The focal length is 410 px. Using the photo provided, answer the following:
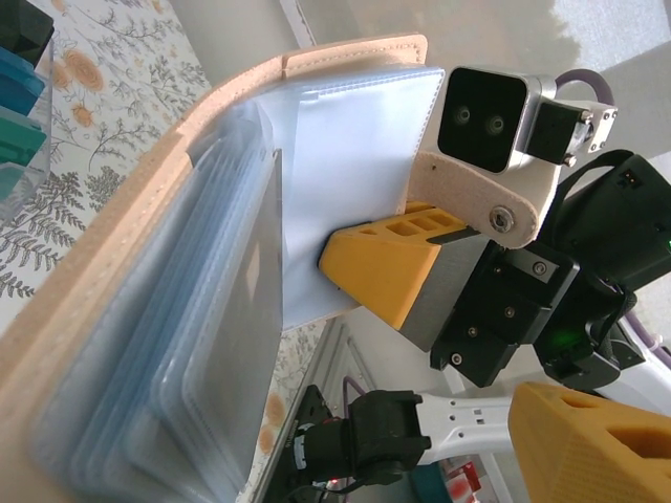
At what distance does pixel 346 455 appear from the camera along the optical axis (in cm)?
43.8

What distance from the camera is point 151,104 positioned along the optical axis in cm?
46.7

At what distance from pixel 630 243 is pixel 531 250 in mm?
72

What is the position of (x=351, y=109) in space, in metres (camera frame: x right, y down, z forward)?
(0.006, -0.038, 0.110)

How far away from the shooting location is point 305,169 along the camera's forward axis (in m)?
0.116

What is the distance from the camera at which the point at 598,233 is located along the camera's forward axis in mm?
210

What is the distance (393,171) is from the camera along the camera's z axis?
0.461 feet

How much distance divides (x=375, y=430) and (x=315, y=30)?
0.588 m

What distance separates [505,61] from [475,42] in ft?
0.183

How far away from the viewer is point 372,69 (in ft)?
0.369

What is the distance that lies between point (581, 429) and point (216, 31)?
74.3 cm

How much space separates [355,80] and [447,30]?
2.075 feet

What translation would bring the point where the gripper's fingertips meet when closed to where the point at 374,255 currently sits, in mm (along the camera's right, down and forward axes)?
(13, -34, 47)

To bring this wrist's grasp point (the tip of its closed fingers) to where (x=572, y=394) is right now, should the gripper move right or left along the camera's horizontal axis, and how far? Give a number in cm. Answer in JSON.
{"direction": "right", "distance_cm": 4.7}

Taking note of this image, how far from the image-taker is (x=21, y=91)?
0.250m

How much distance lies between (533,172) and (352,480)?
15.72 inches

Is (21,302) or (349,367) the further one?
(349,367)

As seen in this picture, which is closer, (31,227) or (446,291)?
(446,291)

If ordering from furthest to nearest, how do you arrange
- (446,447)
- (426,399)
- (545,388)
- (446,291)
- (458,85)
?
1. (426,399)
2. (446,447)
3. (458,85)
4. (446,291)
5. (545,388)

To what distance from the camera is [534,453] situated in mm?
83

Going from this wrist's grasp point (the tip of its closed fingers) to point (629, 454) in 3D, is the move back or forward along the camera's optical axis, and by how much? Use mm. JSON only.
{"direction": "back", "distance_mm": 33}

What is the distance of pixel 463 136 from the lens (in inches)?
7.37

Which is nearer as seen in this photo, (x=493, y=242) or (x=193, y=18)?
(x=493, y=242)

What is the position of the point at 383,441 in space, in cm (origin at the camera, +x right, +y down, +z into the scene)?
(5.2, 19.1, 41.3)

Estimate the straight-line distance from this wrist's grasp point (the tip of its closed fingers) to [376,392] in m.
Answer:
0.380

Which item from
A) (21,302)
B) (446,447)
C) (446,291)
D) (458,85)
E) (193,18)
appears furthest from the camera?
(193,18)

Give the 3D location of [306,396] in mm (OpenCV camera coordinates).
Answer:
(-32, 191, 543)
